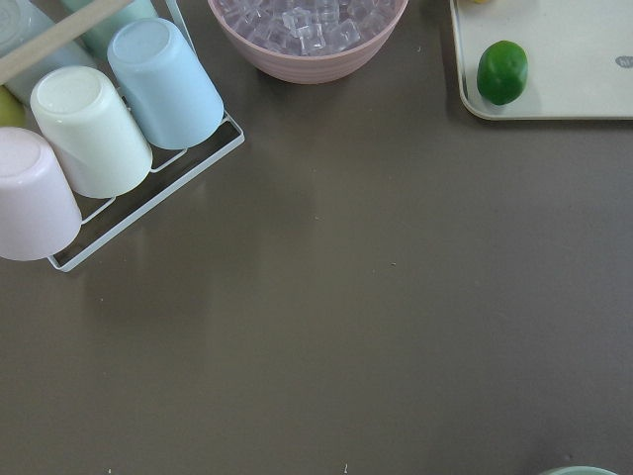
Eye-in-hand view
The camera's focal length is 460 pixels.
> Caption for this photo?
A rack of pastel cups, a bowl of ice cubes and a pale tray sit around the edge of a dark tabletop.
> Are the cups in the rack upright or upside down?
Upside down
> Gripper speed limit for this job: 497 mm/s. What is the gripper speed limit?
497 mm/s
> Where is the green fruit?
The green fruit is on the pale tray.
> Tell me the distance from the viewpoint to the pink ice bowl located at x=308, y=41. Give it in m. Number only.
0.449
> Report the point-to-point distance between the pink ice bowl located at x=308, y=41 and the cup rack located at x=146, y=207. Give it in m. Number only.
0.230
